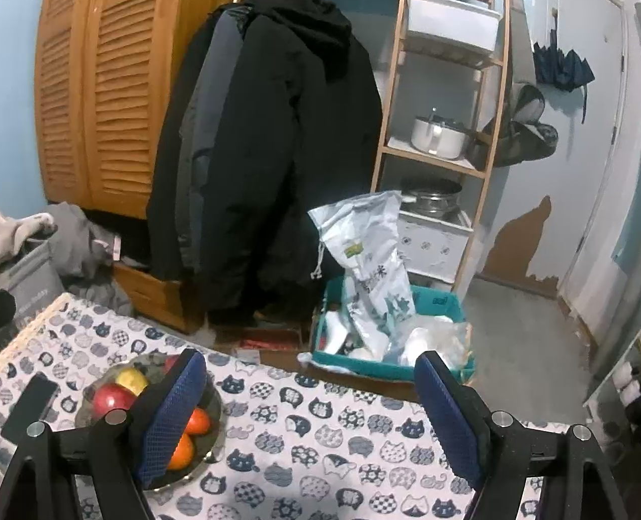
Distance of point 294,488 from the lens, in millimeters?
329 mm.
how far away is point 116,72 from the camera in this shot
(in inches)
23.5 in.
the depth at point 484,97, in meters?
0.805 m.
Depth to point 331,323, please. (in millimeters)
695 mm.
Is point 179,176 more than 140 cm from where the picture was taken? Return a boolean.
False
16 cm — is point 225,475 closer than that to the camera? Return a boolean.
False
